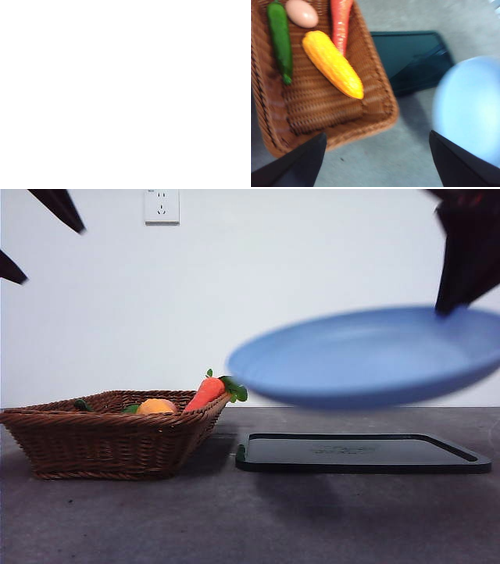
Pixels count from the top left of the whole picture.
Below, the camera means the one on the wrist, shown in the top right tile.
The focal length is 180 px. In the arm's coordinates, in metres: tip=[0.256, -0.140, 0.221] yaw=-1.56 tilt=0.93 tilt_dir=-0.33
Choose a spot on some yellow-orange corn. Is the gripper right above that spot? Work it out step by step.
Yellow-orange corn: pixel (332, 64)
Spot straight below the gripper: (328, 167)
Error right in the image ≈ -0.023 m, after correcting for the viewing angle (in raw pixels, the point is right of the landing spot)
Error up in the image ≈ 0.149 m
Image right, in the arm's axes = (cos(yaw), sin(yaw)) = (cos(-1.56), sin(-1.56)) = (0.011, -1.000)
Image up, in the arm's axes = (-sin(yaw), cos(yaw)) = (1.000, 0.011)
Move = error right × image right + error up × image up = -0.023 × (0.011, -1.000) + 0.149 × (1.000, 0.011) = (0.149, 0.025) m
Target = tip + move = (0.256, -0.140) + (0.149, 0.025) = (0.405, -0.115) m
Distance to move = √(0.149² + 0.025²) = 0.151 m
Lined up (within 0.02 m)? 0.151 ≥ 0.02, so no
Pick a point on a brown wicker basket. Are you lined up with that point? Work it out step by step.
Brown wicker basket: pixel (375, 101)
Spot straight below the gripper: (328, 167)
Error right in the image ≈ 0.063 m
Error up in the image ≈ 0.109 m
Image right, in the arm's axes = (cos(yaw), sin(yaw)) = (cos(-1.56), sin(-1.56)) = (0.011, -1.000)
Image up, in the arm's axes = (-sin(yaw), cos(yaw)) = (1.000, 0.011)
Move = error right × image right + error up × image up = 0.063 × (0.011, -1.000) + 0.109 × (1.000, 0.011) = (0.110, -0.062) m
Target = tip + move = (0.256, -0.140) + (0.110, -0.062) = (0.366, -0.202) m
Distance to move = √(0.110² + (-0.062)²) = 0.126 m
Lined up (within 0.02 m)? 0.126 ≥ 0.02, so no
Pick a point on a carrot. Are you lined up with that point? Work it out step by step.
Carrot: pixel (339, 23)
Spot straight below the gripper: (328, 167)
Error right in the image ≈ -0.021 m, after correcting for the viewing angle (in raw pixels, the point is right of the landing spot)
Error up in the image ≈ 0.242 m
Image right, in the arm's axes = (cos(yaw), sin(yaw)) = (cos(-1.56), sin(-1.56)) = (0.011, -1.000)
Image up, in the arm's axes = (-sin(yaw), cos(yaw)) = (1.000, 0.011)
Move = error right × image right + error up × image up = -0.021 × (0.011, -1.000) + 0.242 × (1.000, 0.011) = (0.242, 0.024) m
Target = tip + move = (0.256, -0.140) + (0.242, 0.024) = (0.498, -0.116) m
Distance to move = √(0.242² + 0.024²) = 0.243 m
Lined up (within 0.02 m)? 0.243 ≥ 0.02, so no
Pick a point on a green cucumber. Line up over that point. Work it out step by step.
Green cucumber: pixel (280, 39)
Spot straight below the gripper: (328, 167)
Error right in the image ≈ -0.109 m
Error up in the image ≈ 0.183 m
Image right, in the arm's axes = (cos(yaw), sin(yaw)) = (cos(-1.56), sin(-1.56)) = (0.011, -1.000)
Image up, in the arm's axes = (-sin(yaw), cos(yaw)) = (1.000, 0.011)
Move = error right × image right + error up × image up = -0.109 × (0.011, -1.000) + 0.183 × (1.000, 0.011) = (0.182, 0.111) m
Target = tip + move = (0.256, -0.140) + (0.182, 0.111) = (0.438, -0.029) m
Distance to move = √(0.182² + 0.111²) = 0.213 m
Lined up already (within 0.02 m)? 0.213 ≥ 0.02, so no
